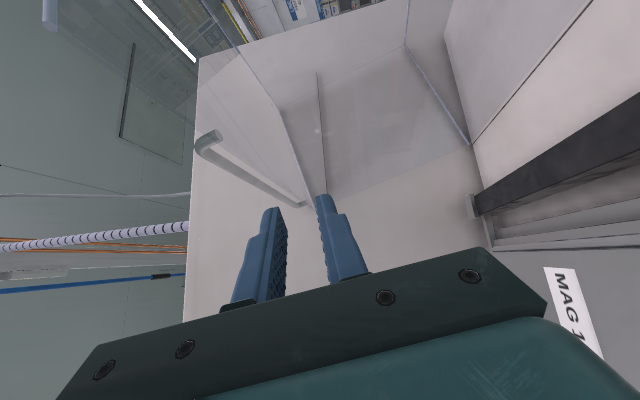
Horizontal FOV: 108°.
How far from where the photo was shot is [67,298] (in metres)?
1.631

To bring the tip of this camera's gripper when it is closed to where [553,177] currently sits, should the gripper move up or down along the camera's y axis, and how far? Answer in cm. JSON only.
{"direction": "up", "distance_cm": 3.4}

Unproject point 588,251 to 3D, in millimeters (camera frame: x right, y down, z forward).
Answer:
(132, 25, 115)

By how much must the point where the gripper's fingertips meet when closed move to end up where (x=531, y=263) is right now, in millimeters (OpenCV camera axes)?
(157, 34, 9)

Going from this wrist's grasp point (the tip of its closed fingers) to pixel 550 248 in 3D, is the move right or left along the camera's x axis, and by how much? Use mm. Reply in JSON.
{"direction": "right", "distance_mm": 152}

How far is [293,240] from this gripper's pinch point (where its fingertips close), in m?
0.458

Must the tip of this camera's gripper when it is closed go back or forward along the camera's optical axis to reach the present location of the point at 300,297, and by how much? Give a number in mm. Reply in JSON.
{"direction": "back", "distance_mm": 89}

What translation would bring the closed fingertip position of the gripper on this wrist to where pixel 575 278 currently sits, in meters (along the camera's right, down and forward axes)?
(0.148, 0.033, -0.027)

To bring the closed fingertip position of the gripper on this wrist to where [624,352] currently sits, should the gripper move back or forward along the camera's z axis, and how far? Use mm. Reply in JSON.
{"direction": "back", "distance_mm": 48}

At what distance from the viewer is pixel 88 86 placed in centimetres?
193.4

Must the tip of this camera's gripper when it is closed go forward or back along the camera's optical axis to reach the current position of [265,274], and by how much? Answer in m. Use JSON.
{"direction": "back", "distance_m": 0.058}

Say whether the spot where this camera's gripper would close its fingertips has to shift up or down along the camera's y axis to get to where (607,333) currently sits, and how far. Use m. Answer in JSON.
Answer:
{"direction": "down", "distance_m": 0.054}

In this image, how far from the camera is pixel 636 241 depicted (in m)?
0.093

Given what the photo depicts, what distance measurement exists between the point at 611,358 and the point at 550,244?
0.057m

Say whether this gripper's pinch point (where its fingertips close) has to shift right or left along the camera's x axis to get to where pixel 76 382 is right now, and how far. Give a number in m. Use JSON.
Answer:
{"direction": "left", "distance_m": 0.046}

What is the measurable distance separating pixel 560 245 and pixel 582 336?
48 millimetres

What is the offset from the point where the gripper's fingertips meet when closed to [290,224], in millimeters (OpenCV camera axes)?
(-64, 54, 457)

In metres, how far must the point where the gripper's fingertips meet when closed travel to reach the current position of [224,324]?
0.095

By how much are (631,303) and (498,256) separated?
0.356 feet

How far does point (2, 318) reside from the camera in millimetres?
1345
